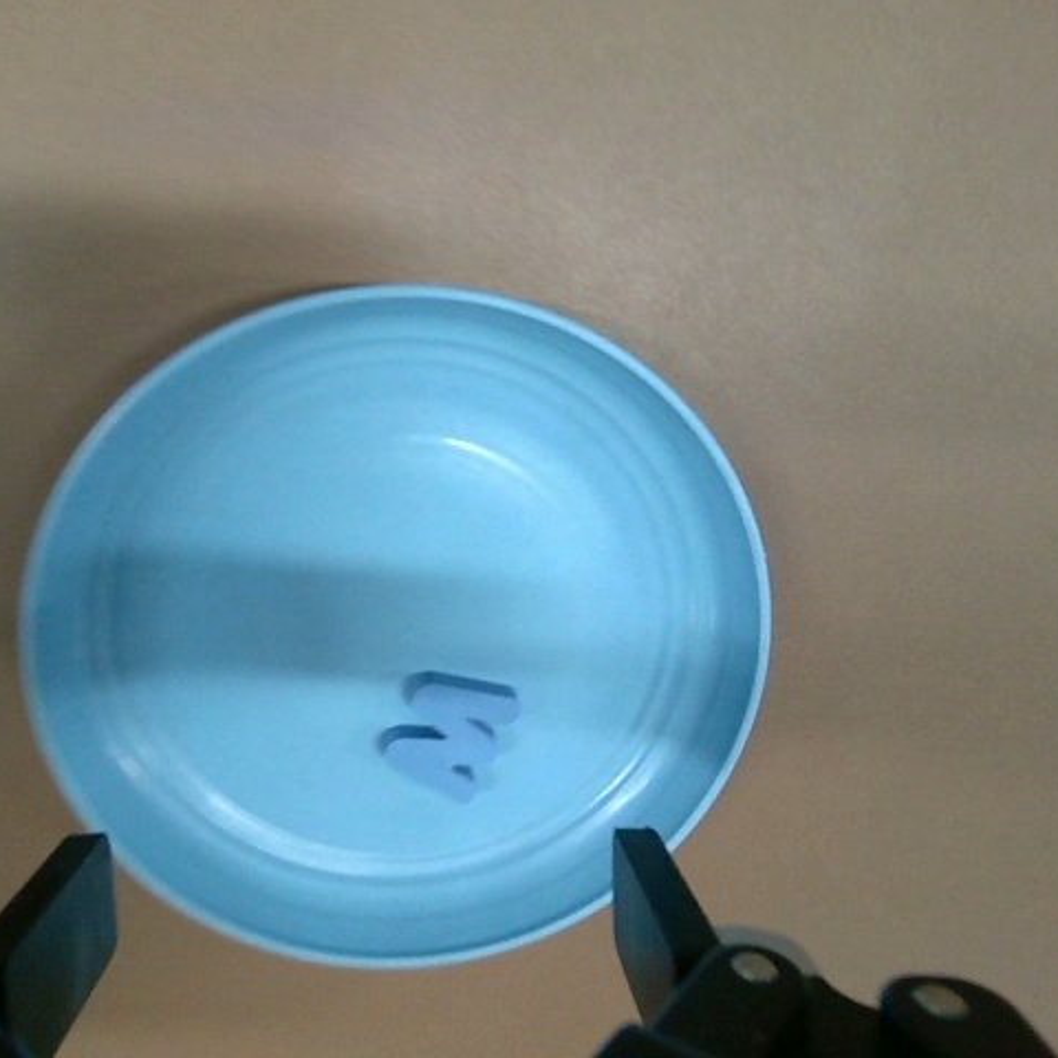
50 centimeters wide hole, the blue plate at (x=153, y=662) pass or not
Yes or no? yes
